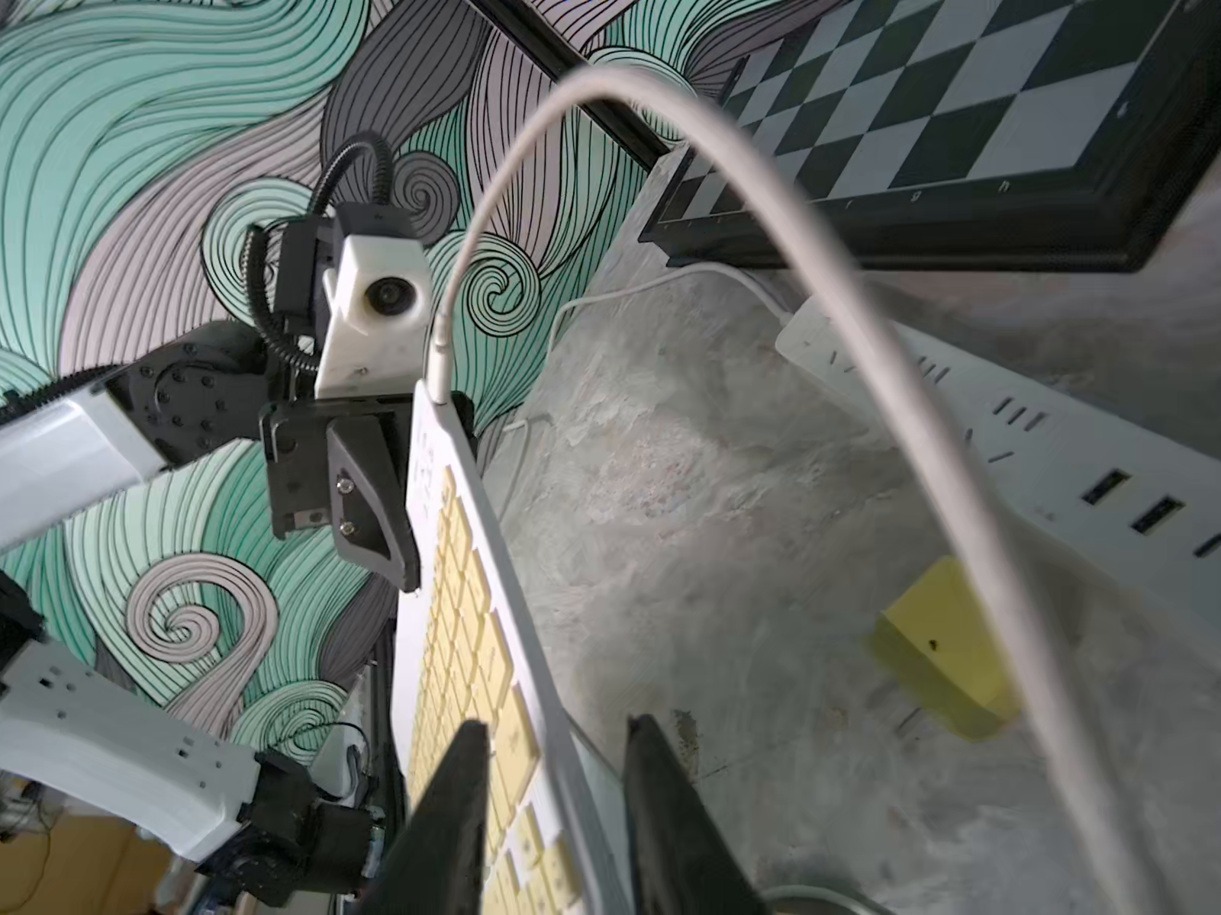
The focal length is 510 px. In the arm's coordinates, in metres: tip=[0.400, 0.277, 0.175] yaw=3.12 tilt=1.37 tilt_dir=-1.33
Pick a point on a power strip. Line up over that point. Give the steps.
Power strip: pixel (1145, 506)
Where the gripper would land: (971, 861)
Gap right in the image ≈ 0.095 m
Gap up in the image ≈ 0.067 m
Image right, in the arm's axes = (cos(yaw), sin(yaw)) = (cos(3.12), sin(3.12)) = (-1.000, 0.022)
Image up, in the arm's axes = (-sin(yaw), cos(yaw)) = (-0.022, -1.000)
Move = gap right * image right + gap up * image up = 0.095 * (-1.000, 0.022) + 0.067 * (-0.022, -1.000) = (-0.096, -0.065) m
Goal = tip + move = (0.400, 0.277) + (-0.096, -0.065) = (0.304, 0.212) m
Distance to move = sqrt((-0.096)^2 + (-0.065)^2) = 0.116 m
Lined up before moving (within 0.02 m)? 0.116 >= 0.02, so no
